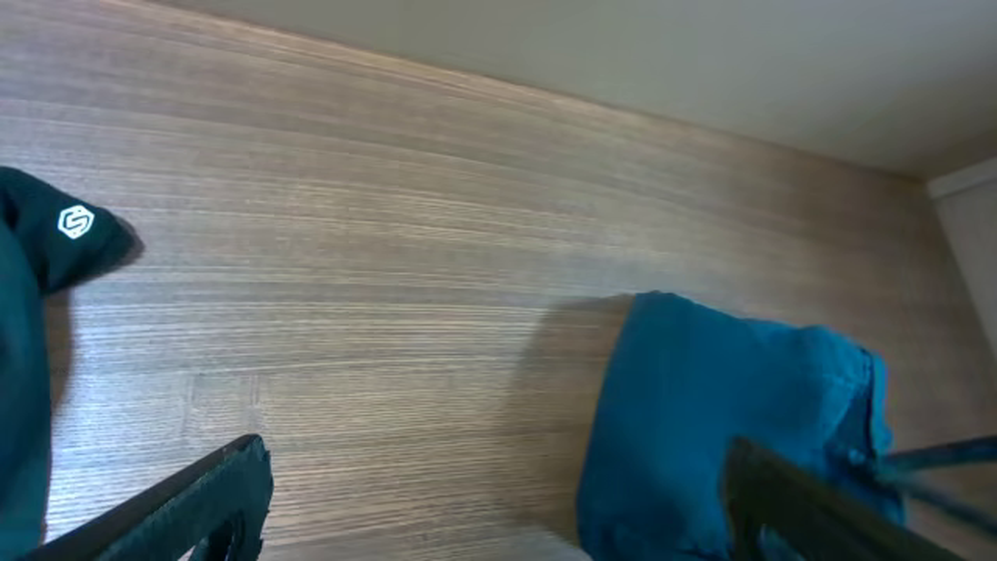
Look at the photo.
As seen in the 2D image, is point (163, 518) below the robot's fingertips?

yes

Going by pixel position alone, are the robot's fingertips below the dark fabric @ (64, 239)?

yes

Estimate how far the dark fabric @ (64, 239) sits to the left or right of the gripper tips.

left: 25 centimetres

